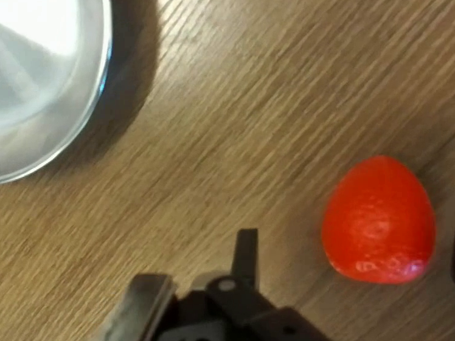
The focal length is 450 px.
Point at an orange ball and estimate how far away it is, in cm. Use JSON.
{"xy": [379, 220], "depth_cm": 15.8}
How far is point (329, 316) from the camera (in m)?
0.209
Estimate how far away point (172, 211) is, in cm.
19.9
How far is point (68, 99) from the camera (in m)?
0.178
